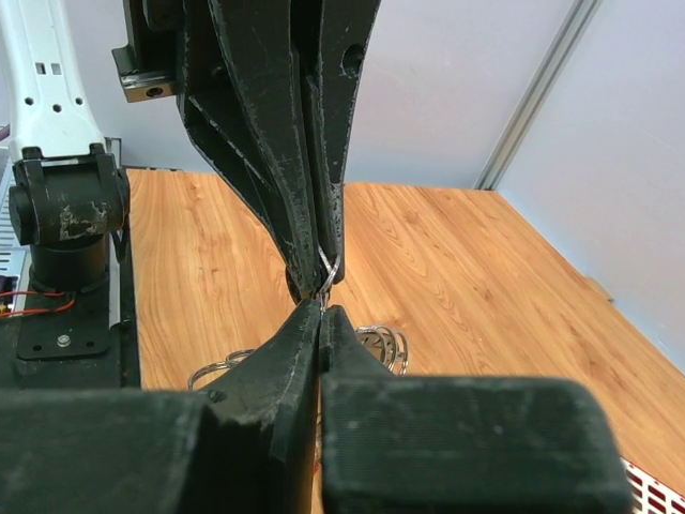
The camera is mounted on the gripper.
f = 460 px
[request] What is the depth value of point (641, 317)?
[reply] about 71.4 centimetres
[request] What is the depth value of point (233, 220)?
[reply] about 62.0 centimetres
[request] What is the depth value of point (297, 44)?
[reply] about 12.7 centimetres
